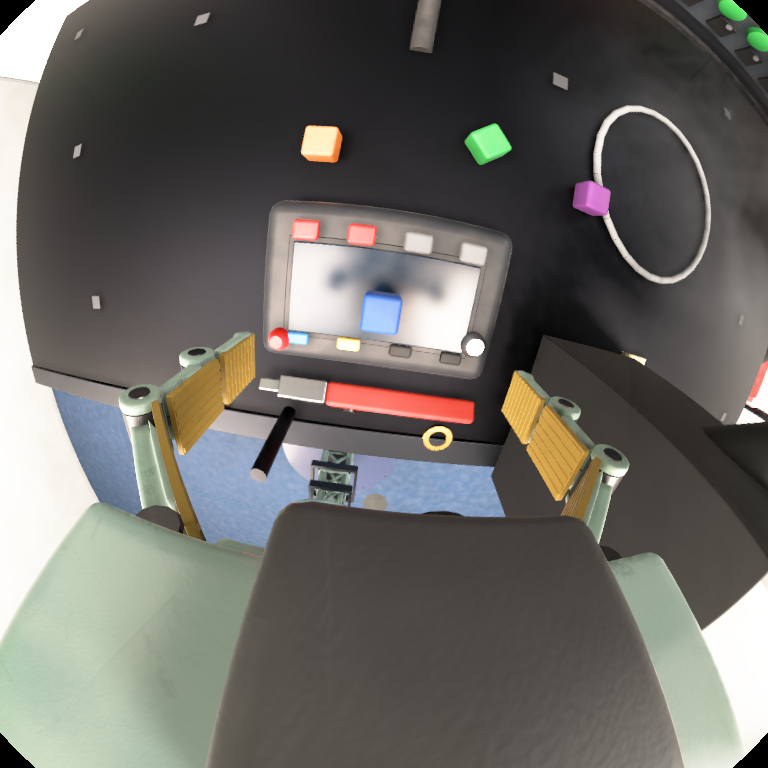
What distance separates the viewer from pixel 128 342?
0.42m

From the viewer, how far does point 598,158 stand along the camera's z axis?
284mm

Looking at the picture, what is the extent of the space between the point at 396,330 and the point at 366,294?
4.8 cm

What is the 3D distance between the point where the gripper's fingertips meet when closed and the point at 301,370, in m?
0.27

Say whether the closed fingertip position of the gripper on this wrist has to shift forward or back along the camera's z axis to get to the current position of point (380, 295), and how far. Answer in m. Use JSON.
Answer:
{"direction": "forward", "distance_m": 0.101}

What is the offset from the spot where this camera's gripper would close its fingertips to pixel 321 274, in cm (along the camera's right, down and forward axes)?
(-7.2, -11.8, 13.5)

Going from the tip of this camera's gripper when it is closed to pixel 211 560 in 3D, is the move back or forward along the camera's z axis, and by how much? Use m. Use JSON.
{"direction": "back", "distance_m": 0.170}

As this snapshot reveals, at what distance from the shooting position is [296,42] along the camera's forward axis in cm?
22.9

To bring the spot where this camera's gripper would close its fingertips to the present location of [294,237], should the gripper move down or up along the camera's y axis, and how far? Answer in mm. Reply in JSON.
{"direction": "up", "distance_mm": 157}

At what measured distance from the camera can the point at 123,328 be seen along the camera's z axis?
16.27 inches

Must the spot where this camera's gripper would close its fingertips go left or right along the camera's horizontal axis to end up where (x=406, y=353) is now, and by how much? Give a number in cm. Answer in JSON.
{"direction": "right", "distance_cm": 2.8}

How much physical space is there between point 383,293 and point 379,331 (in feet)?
0.14

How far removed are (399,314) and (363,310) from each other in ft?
0.12

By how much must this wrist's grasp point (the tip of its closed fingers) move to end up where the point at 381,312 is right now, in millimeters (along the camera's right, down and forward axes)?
(-2, -64, 105)

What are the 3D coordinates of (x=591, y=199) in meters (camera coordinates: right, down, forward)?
(0.268, -0.238, 0.292)

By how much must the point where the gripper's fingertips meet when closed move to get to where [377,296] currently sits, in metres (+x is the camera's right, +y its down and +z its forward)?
(-0.006, -0.080, 0.100)

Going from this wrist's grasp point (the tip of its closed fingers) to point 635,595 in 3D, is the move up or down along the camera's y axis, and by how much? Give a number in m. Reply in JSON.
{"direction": "down", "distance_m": 0.045}

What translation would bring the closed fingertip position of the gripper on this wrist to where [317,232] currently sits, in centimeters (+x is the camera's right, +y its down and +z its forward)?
(-7.4, -16.1, 11.0)

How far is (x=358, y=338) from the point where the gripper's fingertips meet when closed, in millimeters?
180

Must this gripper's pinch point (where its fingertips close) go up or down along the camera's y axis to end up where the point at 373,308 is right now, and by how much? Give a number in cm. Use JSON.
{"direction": "up", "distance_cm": 6.8}
